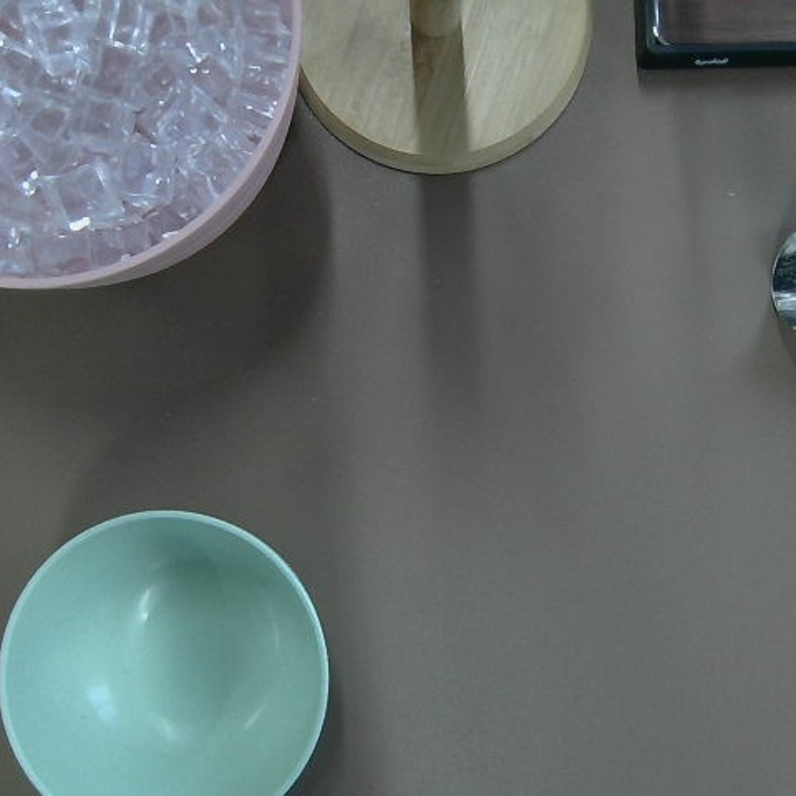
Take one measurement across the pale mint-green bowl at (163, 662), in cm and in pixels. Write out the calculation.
Actual span ≈ 13.3 cm
Edges: (0, 653), (325, 653)
Span in the image = 325 - 0 = 325 px
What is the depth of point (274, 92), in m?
0.306
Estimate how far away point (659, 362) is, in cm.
36.8
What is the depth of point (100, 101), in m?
0.328
